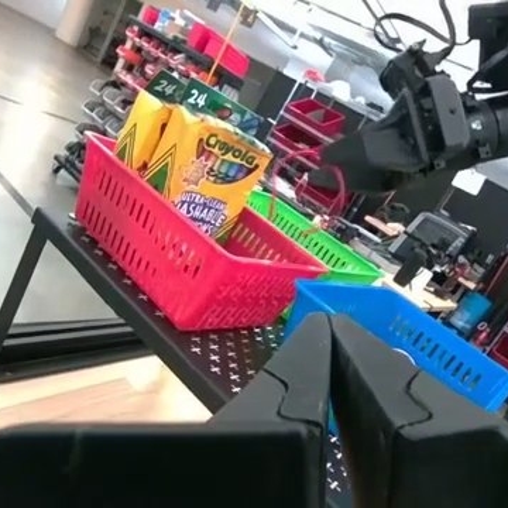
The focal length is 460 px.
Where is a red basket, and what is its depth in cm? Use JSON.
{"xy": [216, 287], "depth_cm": 23.3}
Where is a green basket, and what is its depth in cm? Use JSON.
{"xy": [342, 256], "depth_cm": 43.1}
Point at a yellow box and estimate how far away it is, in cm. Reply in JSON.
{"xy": [209, 161], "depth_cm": 28.9}
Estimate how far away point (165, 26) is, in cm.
293.3
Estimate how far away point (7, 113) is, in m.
3.92
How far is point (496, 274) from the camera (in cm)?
386.7
